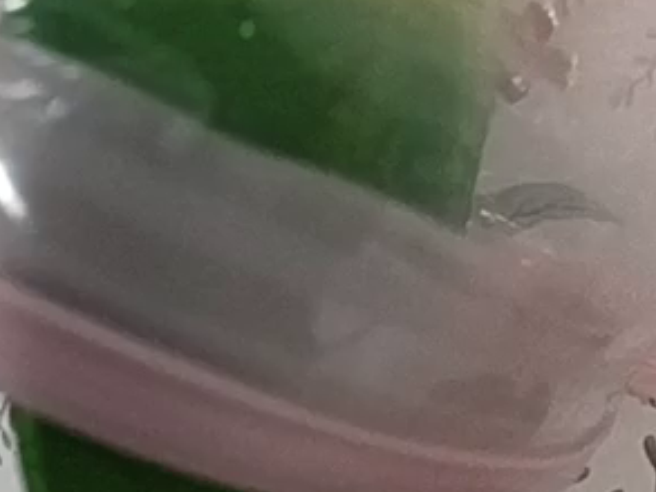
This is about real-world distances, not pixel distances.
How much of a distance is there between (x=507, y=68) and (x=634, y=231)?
0.121 feet

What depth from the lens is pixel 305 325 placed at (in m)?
0.117

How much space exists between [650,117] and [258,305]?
0.076 meters

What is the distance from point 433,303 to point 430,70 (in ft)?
0.125

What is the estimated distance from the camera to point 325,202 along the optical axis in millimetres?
119

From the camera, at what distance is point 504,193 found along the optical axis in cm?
13.1

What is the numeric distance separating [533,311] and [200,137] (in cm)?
6.3

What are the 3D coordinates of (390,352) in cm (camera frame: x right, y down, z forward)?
(1.0, 1.7, 12.0)

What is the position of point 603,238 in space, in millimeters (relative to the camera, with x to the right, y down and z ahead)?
(49, 0, 131)

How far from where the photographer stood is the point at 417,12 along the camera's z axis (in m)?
0.123

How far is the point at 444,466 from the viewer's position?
0.121 metres

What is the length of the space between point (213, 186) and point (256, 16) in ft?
0.094

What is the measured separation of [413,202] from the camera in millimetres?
123

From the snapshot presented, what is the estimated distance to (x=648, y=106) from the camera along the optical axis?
0.128 metres

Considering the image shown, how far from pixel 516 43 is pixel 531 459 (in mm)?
73

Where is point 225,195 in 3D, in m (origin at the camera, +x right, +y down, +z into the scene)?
(-0.016, -0.008, 0.119)

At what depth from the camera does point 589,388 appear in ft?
0.433

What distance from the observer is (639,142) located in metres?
0.129
